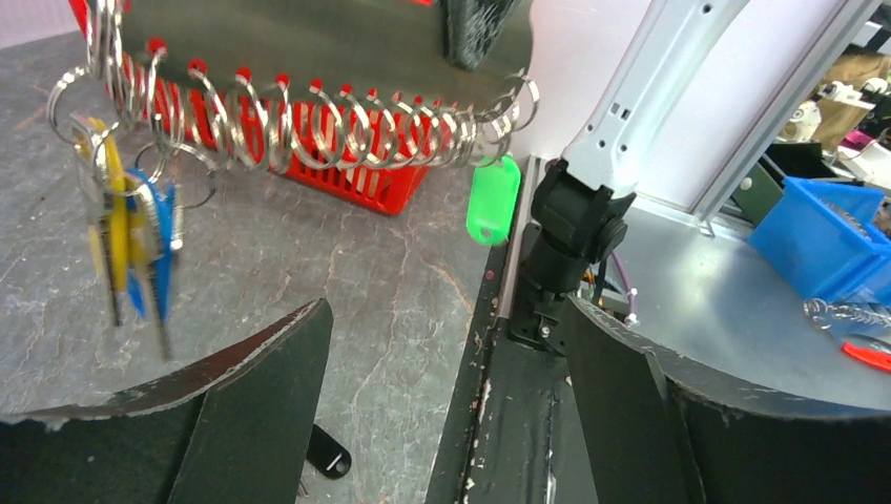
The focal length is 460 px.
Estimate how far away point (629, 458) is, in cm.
9.5
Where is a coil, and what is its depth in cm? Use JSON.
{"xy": [342, 128], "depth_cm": 13.1}
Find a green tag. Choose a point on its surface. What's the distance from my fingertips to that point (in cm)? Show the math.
Where the fingertips would meet: pixel (447, 310), depth ≈ 14.9 cm
Green tag: pixel (496, 179), depth ≈ 21.1 cm
Forward = object depth − fingertip depth = 21.1 − 14.9 = 6.2 cm
Right of the fingertips ≈ 2.2 cm
Down from the fingertips ≈ -5.3 cm
Straight-line distance = √(forward² + right² + down²) = √(6.2² + 2.2² + (-5.3)²) = 8.4 cm
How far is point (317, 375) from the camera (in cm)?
13.3
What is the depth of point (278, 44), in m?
0.107
